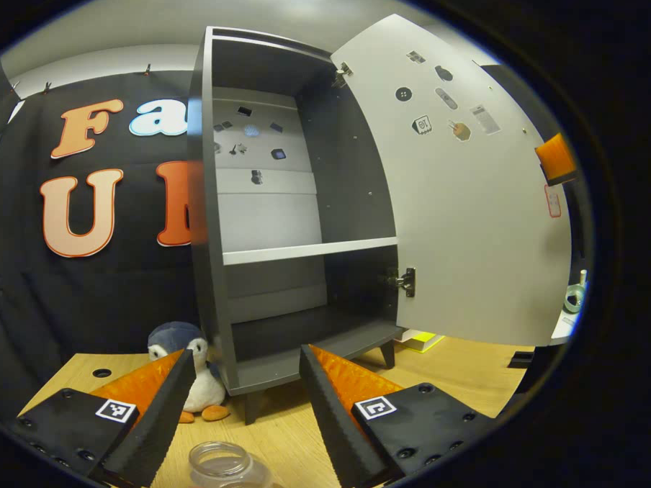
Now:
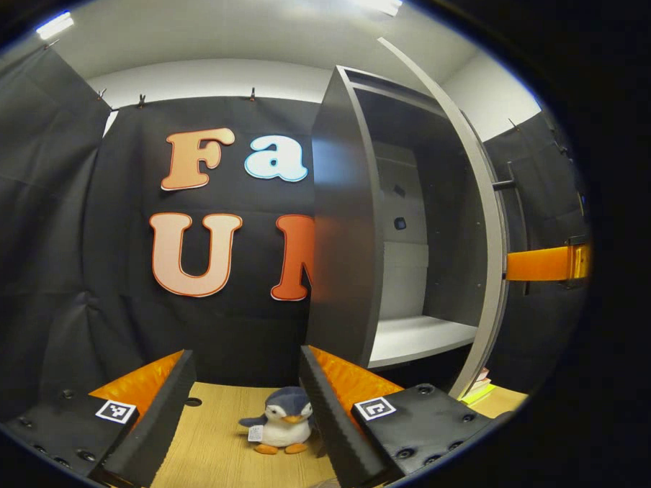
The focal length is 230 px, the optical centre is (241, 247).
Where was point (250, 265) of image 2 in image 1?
[134, 214]
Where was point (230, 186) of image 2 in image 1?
[114, 145]
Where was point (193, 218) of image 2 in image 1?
[78, 178]
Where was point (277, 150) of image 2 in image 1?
[162, 111]
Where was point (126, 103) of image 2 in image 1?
[33, 92]
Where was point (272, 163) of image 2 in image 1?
[156, 122]
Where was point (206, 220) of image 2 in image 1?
[89, 178]
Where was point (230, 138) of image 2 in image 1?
[119, 107]
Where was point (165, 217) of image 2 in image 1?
[53, 183]
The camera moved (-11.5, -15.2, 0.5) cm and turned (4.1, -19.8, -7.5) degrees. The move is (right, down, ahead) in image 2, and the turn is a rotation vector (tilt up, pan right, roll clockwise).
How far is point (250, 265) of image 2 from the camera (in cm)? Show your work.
In image 1: (134, 214)
Lens distortion: too large to triangulate
Depth ≈ 73.4 cm
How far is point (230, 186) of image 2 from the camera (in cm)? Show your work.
In image 1: (114, 145)
Lens distortion: too large to triangulate
Depth ≈ 78.6 cm
